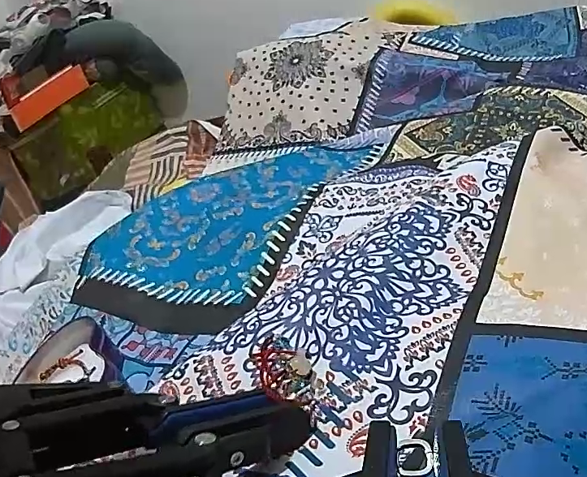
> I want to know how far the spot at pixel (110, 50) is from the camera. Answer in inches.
62.7 inches
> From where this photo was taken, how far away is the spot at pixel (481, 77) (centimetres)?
64.4 centimetres
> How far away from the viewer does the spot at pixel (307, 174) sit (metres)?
0.490 metres
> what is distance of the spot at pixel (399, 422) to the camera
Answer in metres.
0.171 metres
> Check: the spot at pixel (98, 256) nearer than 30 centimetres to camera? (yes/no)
no
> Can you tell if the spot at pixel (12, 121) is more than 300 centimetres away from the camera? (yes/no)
no
